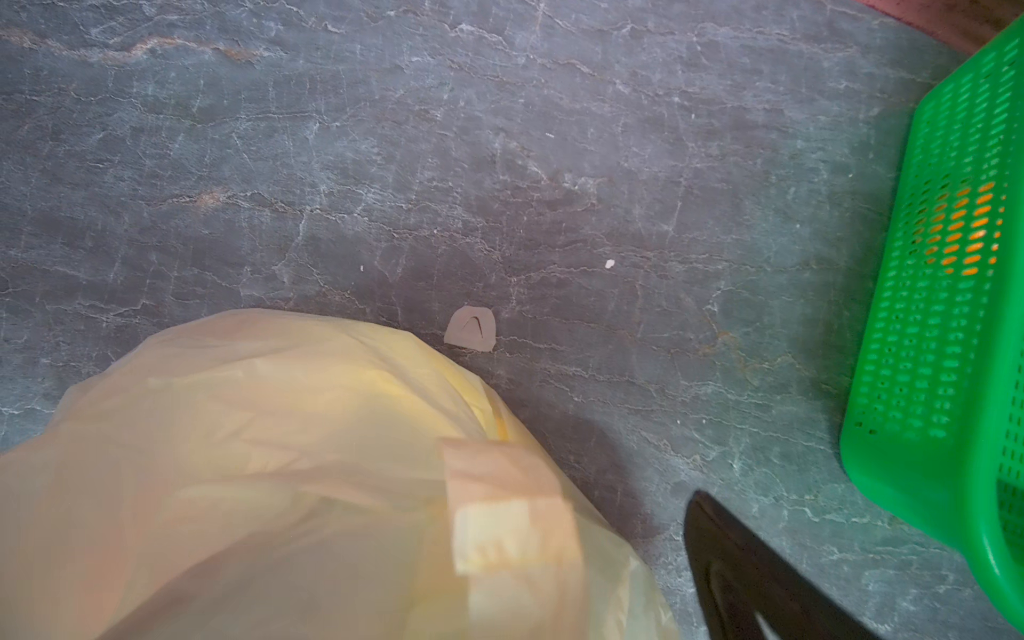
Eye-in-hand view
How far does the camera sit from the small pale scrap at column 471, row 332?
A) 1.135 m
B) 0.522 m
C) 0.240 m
C

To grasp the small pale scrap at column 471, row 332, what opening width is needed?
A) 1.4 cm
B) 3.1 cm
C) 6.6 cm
B

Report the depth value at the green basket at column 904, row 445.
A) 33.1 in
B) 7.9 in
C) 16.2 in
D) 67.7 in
B

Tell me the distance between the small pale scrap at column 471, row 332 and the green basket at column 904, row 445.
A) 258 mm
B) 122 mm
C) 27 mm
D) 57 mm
A

